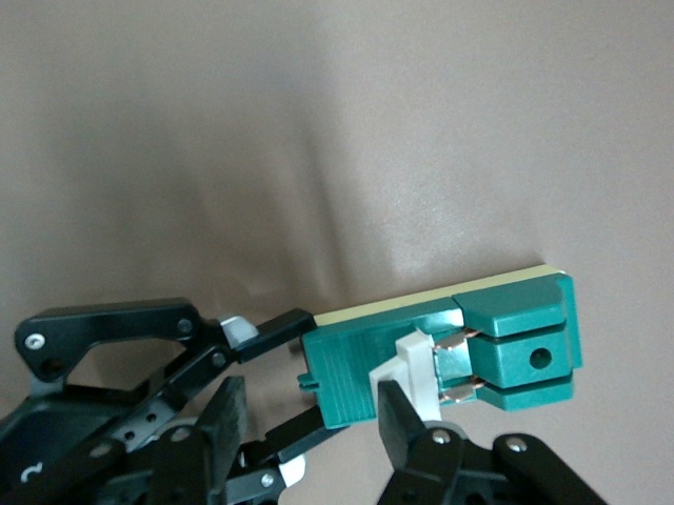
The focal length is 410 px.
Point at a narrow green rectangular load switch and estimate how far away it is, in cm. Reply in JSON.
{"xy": [501, 347], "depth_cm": 15.5}
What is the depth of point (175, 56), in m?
0.180
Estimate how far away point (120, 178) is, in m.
0.188
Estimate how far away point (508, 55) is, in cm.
18.3
